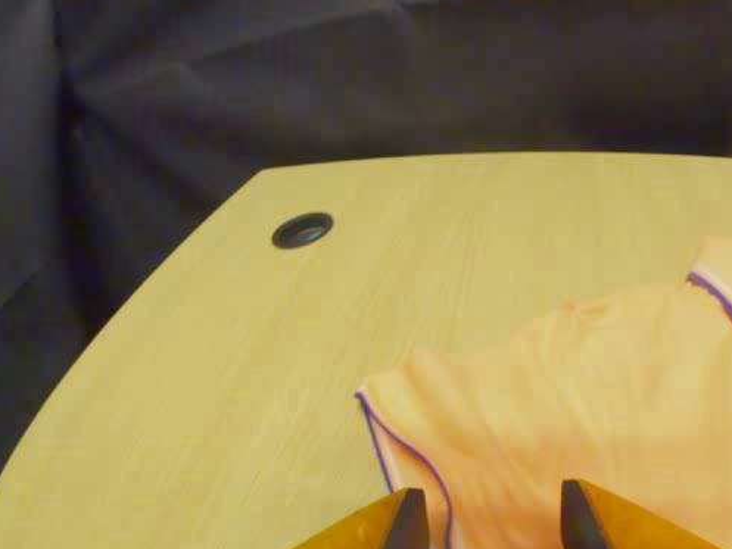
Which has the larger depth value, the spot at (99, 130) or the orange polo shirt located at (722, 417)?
spot at (99, 130)

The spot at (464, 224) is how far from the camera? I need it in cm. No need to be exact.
36

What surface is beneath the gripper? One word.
Table

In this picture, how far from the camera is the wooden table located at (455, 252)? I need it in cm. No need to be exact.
33

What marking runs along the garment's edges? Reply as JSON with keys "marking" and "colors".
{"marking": "stripes", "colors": ["purple", "white"]}

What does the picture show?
A gripper is held over an orange garment with striped edges lying on a light wooden table, with dark fabric behind it.

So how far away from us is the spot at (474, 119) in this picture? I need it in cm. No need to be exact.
46

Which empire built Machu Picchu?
The Inca Empire

